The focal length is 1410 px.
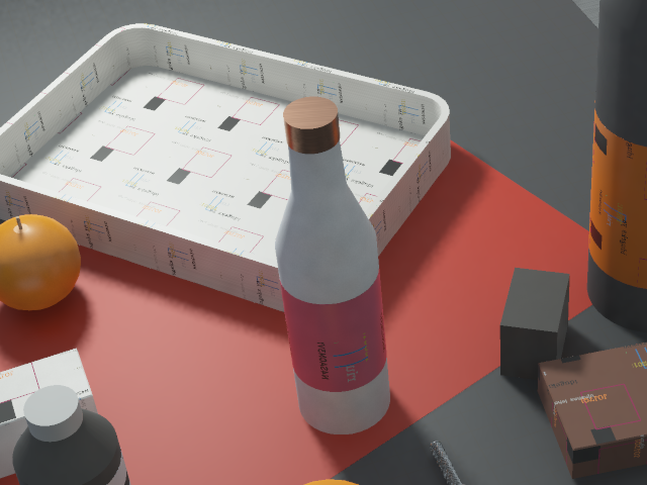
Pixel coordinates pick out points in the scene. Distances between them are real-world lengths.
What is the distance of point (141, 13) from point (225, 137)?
224 mm

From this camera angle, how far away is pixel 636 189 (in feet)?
2.835

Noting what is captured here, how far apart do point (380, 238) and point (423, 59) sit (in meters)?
0.250

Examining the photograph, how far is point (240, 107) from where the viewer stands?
46.10 inches

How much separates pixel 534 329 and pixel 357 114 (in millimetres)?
320

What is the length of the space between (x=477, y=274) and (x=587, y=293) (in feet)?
0.259

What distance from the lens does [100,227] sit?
1.033m

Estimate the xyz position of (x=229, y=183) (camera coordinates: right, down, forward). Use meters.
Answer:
(-0.073, -0.046, 1.096)

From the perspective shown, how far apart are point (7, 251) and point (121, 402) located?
13.5 centimetres

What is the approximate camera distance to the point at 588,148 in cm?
109.4

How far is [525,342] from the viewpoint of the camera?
2.938 ft

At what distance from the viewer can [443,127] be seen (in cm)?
106.6

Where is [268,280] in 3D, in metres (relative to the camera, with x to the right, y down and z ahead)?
(-0.038, 0.026, 0.972)

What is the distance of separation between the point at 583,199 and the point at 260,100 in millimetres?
291

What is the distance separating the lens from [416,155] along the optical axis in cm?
103.8

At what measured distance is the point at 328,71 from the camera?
1.131 metres

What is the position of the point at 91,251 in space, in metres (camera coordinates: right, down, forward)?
(-0.173, 0.006, 1.054)

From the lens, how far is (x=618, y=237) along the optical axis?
89.8 cm
